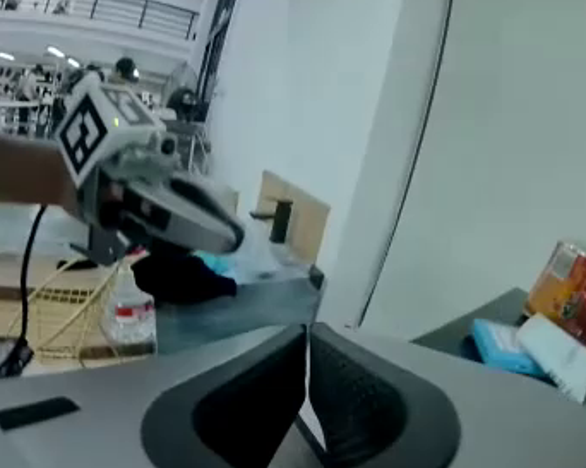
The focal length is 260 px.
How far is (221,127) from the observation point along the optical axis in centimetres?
203.3

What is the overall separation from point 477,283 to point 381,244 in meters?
0.38

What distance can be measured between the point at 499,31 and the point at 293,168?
0.93 metres

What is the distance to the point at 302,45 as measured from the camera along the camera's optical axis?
1063mm

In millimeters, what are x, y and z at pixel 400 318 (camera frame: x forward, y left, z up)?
(903, -393, -319)

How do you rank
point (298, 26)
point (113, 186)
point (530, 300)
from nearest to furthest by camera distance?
1. point (113, 186)
2. point (530, 300)
3. point (298, 26)

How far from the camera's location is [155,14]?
333.7cm

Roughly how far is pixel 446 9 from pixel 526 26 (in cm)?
32.7

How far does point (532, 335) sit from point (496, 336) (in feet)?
0.11

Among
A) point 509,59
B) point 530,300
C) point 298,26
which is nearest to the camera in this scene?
point 530,300

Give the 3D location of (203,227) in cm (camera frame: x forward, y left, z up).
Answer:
(21.3, 7.6, 0.5)

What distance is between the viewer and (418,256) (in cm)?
84.2

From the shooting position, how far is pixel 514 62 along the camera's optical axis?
1.658ft

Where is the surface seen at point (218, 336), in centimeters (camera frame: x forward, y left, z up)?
(74.1, 22.1, -30.6)

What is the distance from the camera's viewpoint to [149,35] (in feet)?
11.45

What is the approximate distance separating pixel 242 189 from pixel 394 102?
1094 mm

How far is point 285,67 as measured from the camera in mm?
1196

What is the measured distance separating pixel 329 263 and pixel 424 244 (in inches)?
13.12

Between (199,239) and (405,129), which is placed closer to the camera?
(199,239)

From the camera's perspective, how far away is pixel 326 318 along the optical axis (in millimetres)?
965

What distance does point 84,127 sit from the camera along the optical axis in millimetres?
176

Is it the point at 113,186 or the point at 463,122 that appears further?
the point at 463,122

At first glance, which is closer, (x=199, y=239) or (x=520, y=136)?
(x=199, y=239)
